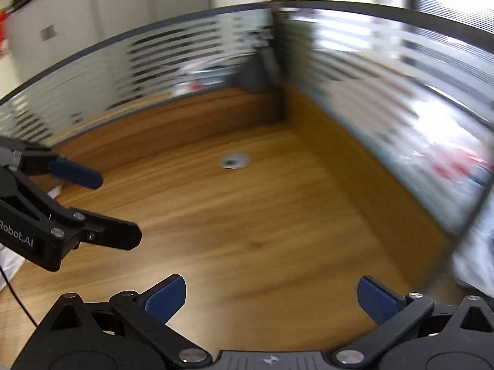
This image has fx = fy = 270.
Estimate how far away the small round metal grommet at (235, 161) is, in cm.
61.4
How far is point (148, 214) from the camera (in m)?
0.485
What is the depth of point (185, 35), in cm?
52.3
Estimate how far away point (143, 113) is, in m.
0.593
